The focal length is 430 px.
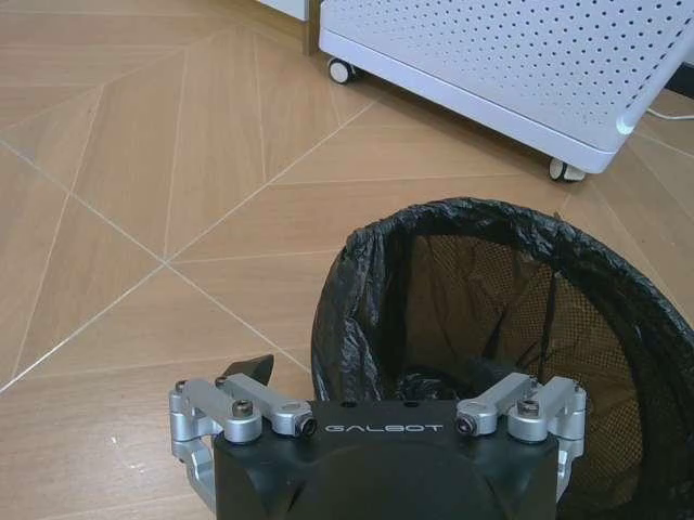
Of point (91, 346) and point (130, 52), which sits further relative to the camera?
point (130, 52)

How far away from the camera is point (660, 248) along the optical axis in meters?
0.668

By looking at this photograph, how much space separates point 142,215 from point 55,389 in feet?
0.840

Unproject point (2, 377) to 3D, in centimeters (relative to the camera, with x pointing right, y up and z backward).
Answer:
(-37.1, -12.0, -45.4)

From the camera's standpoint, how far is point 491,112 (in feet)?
2.285

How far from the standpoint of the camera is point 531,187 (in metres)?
0.722

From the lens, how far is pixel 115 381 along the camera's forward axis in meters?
0.463

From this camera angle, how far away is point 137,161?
2.185 ft

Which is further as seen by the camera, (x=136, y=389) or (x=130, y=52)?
(x=130, y=52)

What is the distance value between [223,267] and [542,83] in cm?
52.9

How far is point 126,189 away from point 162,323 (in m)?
0.244

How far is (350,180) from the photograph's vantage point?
69.1 cm

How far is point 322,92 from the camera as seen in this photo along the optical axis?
82.8 centimetres

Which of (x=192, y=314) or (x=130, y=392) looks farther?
(x=192, y=314)

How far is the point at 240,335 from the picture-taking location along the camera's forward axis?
51.2 centimetres

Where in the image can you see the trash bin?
(511, 324)

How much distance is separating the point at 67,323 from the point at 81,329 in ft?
0.065

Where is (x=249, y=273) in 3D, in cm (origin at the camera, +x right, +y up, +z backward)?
(-13.0, -1.0, -56.5)
